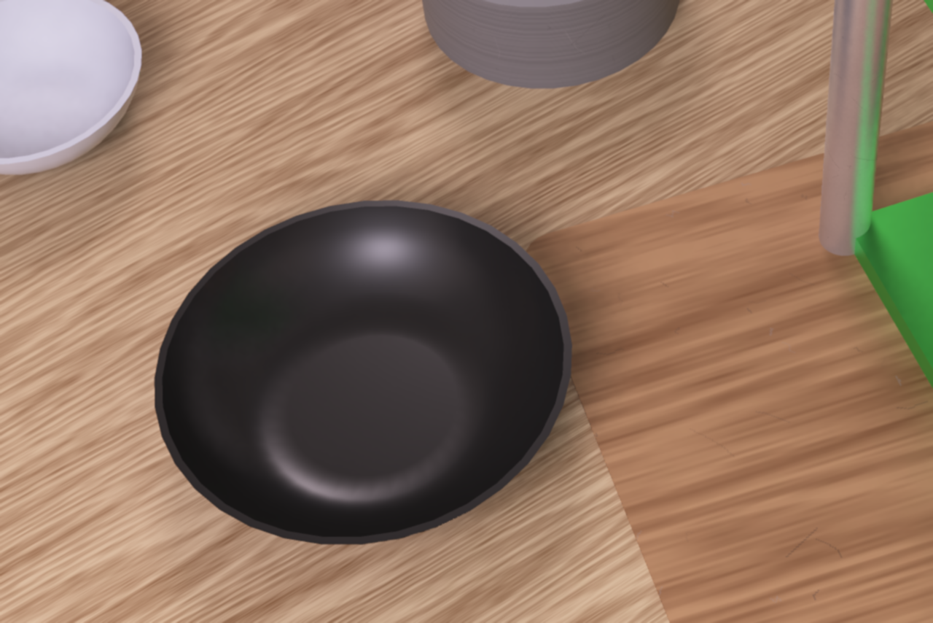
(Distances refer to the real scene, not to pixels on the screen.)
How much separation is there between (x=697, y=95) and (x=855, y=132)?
12.7 cm

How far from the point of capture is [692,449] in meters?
0.71

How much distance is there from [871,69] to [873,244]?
9.3 cm

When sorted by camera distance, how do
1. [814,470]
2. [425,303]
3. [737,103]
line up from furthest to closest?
1. [737,103]
2. [425,303]
3. [814,470]

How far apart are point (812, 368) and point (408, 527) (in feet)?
0.55

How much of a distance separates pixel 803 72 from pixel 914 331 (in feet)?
0.49

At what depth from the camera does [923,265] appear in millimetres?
738

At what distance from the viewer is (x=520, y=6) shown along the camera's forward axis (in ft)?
2.60

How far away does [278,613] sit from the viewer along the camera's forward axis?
68.8 centimetres

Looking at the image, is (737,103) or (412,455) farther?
(737,103)

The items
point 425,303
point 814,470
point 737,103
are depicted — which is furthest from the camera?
point 737,103

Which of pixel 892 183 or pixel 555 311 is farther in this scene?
pixel 892 183

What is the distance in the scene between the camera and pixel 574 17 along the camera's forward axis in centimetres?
79.6

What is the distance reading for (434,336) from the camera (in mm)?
750

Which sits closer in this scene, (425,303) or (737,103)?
(425,303)

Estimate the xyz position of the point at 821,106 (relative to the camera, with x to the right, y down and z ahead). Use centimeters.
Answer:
(14.7, -8.5, 80.6)

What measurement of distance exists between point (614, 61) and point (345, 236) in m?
0.15

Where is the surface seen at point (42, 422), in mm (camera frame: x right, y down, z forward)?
(-163, 43, 749)

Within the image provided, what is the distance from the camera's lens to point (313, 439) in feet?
2.38

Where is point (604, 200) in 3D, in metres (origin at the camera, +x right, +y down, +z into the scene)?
(0.056, -0.045, 0.788)

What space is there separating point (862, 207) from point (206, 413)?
259 millimetres

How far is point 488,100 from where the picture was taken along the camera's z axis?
32.59 inches

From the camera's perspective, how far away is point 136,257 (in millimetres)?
795
